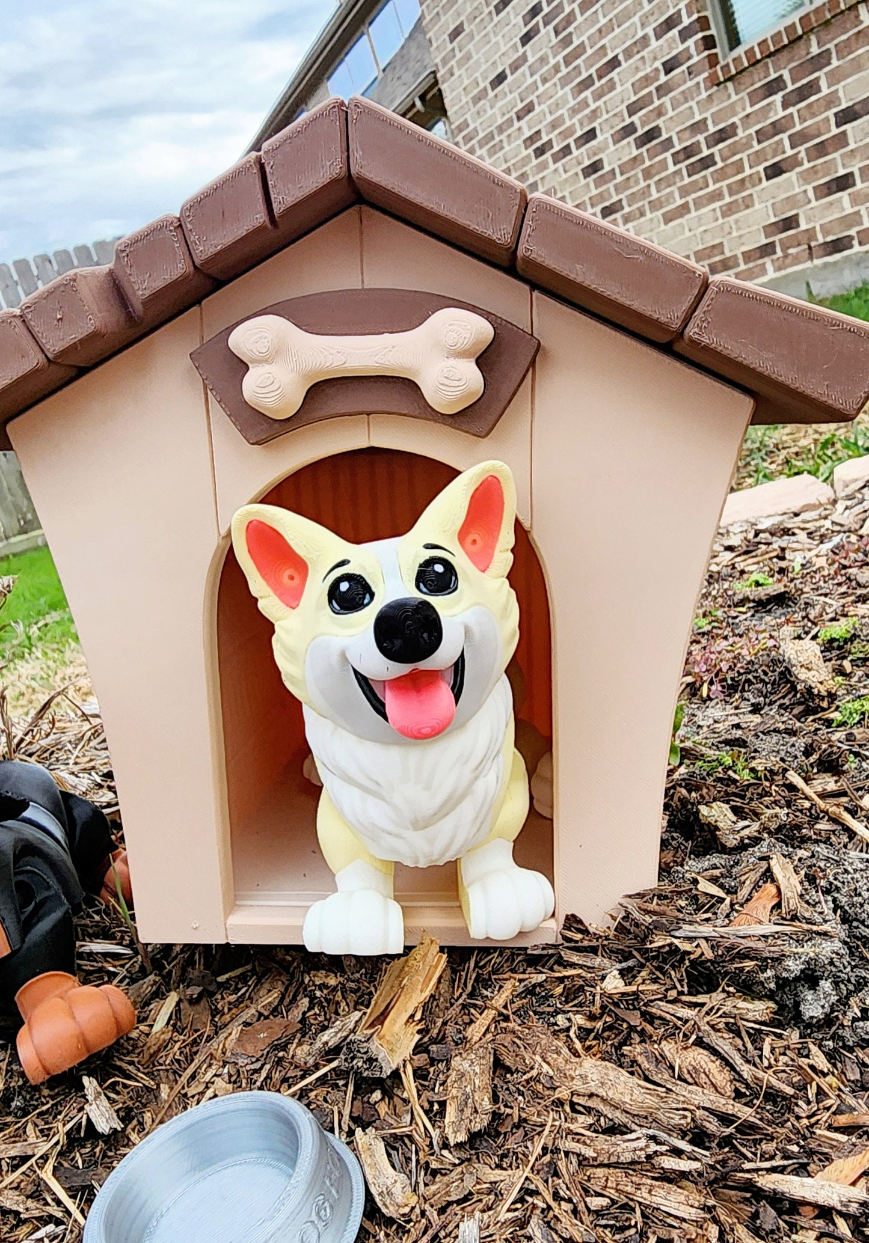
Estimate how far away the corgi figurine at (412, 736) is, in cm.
30.1
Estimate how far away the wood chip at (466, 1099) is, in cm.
30.1
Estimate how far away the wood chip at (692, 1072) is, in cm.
29.9
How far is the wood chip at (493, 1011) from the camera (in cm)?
33.2
